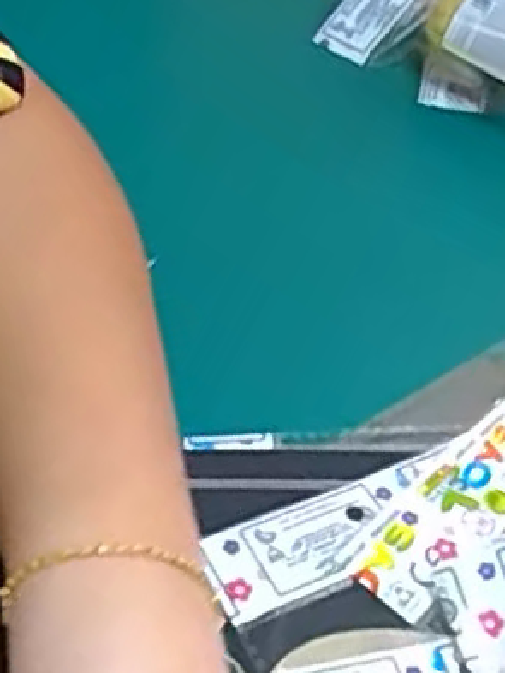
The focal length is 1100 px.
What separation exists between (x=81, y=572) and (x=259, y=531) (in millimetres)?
109

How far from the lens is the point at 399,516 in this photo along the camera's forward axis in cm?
33.8

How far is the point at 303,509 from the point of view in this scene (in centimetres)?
33.9

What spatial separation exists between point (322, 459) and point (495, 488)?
5.4 cm

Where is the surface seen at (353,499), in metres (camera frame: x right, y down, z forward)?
(0.031, 0.051, 0.345)

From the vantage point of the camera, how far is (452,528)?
0.336 m

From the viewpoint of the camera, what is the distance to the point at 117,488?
0.840 feet

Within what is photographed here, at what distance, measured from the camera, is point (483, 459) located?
0.357 metres

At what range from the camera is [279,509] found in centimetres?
33.6

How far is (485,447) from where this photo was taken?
1.183 ft

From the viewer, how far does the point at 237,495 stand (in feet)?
1.125

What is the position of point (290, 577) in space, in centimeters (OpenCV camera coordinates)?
(1.1, 7.0, 32.2)

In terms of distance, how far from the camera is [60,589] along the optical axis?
0.745 feet

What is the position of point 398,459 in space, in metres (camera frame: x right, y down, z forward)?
(0.046, 0.040, 0.358)
